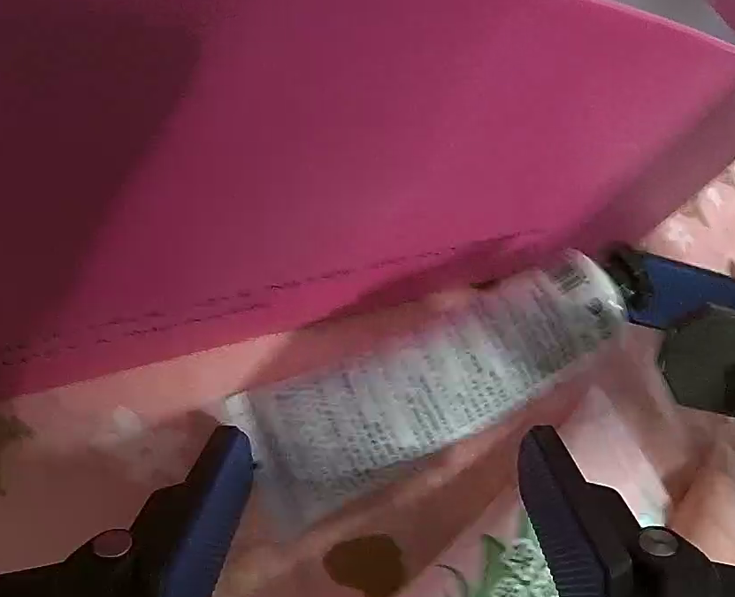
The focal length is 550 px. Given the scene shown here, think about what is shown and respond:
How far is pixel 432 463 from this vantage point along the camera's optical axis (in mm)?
135

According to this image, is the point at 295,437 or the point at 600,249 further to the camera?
the point at 600,249

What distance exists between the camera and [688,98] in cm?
10.3

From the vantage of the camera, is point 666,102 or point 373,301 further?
point 373,301

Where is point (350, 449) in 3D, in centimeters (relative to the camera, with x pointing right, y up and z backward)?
(-0.4, -3.5, -12.2)

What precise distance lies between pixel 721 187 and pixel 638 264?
0.213 metres

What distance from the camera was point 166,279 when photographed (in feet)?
0.301

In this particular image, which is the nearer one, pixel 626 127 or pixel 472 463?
pixel 626 127

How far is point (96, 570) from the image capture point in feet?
0.221

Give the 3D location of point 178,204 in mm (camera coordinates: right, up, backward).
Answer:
(-27, 13, -75)

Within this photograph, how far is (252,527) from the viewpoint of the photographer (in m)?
0.114

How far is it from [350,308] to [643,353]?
0.111 m

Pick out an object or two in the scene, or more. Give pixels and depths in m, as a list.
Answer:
- white tube (429, 383): 0.129 m
- pink box (298, 170): 0.079 m

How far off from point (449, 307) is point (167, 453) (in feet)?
0.298

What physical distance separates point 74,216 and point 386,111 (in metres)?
0.046

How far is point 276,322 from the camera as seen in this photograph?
132 millimetres

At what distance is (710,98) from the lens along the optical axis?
106 millimetres

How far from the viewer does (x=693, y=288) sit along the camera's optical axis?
0.401 feet
